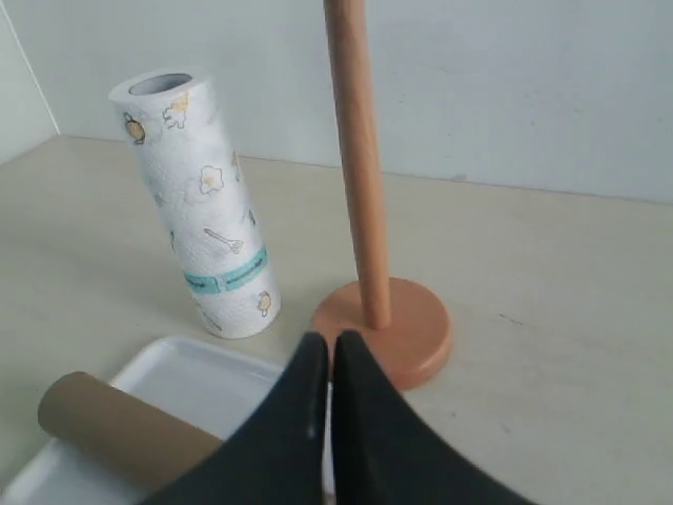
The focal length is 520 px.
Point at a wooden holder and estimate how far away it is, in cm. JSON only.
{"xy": [403, 321], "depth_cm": 45.8}
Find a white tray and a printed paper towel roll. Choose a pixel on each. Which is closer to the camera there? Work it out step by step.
White tray: pixel (211, 386), depth ≈ 45.7 cm
Printed paper towel roll: pixel (166, 109), depth ≈ 38.2 cm
Depths: 38.2 < 45.7
Closer to the camera: printed paper towel roll
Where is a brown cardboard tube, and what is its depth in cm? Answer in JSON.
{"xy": [131, 437], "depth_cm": 35.6}
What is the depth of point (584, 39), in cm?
52.3
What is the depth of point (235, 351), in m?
0.483
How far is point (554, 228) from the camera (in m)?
0.573
